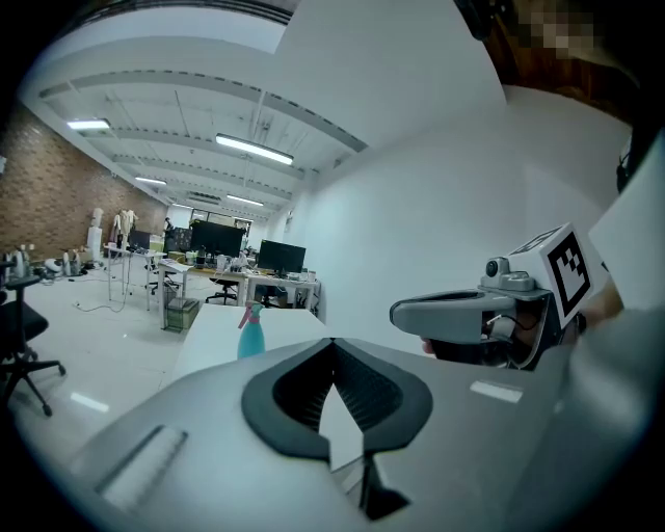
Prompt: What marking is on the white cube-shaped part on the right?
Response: a black and white square marker pattern

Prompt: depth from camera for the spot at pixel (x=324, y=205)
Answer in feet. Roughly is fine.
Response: 8 ft

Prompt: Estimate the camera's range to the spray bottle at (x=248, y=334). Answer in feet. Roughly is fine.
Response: 1 ft

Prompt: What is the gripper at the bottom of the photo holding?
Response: nothing

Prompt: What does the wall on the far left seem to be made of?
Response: brick

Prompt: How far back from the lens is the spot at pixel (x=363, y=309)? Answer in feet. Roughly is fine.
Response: 5 ft

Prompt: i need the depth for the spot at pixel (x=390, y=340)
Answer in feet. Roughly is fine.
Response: 4 ft

